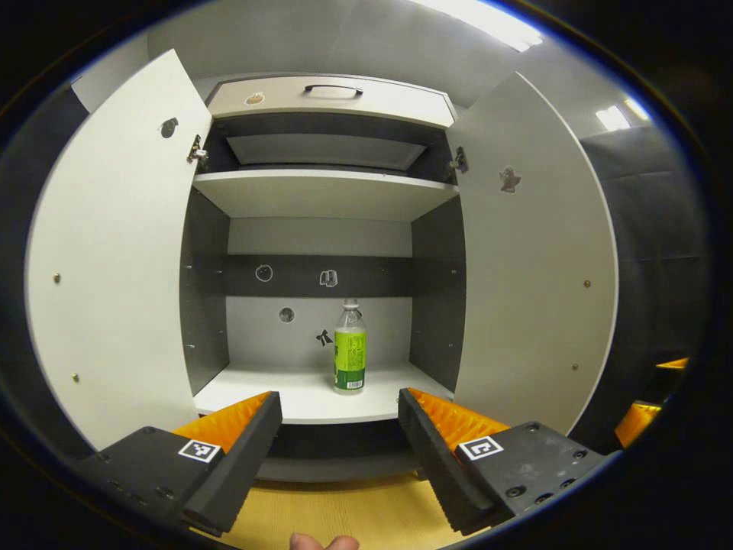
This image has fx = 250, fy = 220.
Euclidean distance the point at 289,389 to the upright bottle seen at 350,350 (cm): 16.4
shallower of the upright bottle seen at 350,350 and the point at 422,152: upright bottle seen at 350,350
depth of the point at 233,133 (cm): 38.0
